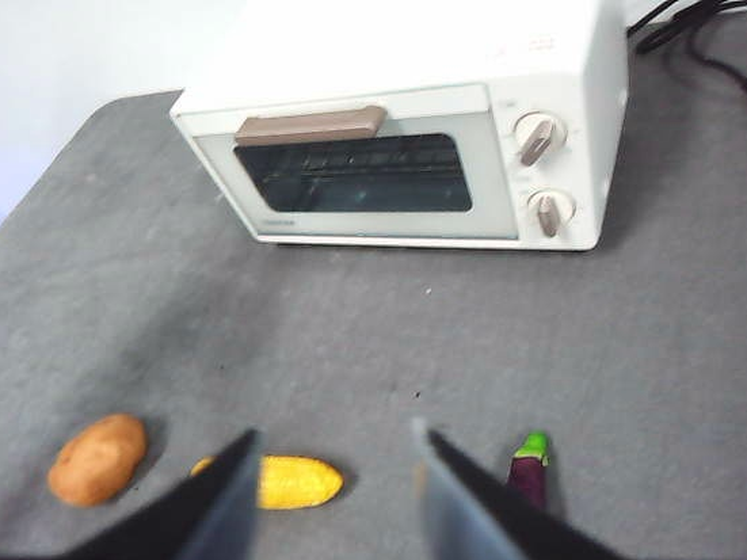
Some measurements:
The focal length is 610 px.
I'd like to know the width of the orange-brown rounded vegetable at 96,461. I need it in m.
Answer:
0.063 meters or so.
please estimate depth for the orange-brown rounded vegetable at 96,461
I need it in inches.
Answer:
21.4 inches.
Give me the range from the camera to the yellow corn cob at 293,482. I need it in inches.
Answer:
18.7 inches, roughly.
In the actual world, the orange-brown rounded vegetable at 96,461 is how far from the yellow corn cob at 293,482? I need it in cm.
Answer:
That's roughly 19.1 centimeters.
